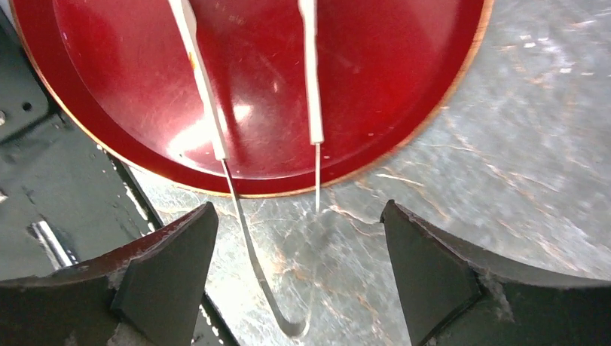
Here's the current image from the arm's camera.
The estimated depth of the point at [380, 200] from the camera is 23.0 centimeters.
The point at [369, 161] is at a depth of 21.9 centimeters.
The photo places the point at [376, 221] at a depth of 23.0 centimeters.
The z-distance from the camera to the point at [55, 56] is 21.1 centimeters.
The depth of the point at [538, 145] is 23.1 centimeters.
